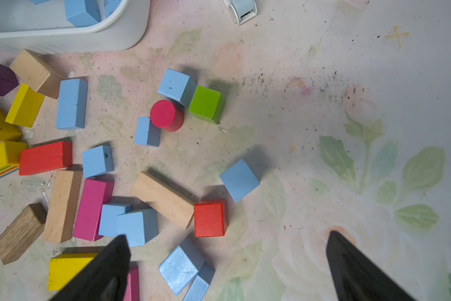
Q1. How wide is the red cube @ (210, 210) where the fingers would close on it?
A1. Edge to edge, the red cube @ (210, 210) spans 1.3 inches.

